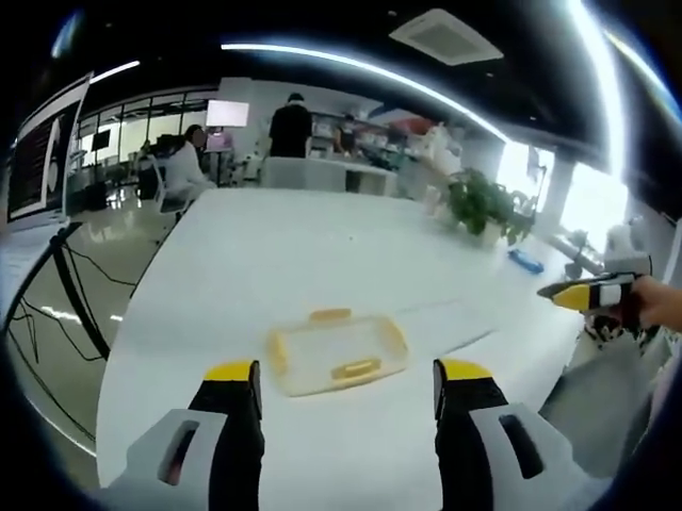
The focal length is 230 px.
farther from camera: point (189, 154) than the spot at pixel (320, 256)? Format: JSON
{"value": true}
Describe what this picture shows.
A fisheye view from a gripper with yellow-tipped jaws looks over a white table holding a clear, yellow-edged rectangular item and a leafy green plant, with people in an office-like room behind.
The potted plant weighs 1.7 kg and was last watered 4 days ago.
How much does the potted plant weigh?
The potted plant weighs 1.7 kg.
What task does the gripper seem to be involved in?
Handling a clear lid with yellow clips
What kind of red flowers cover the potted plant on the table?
No red flowers; it's just leafy green
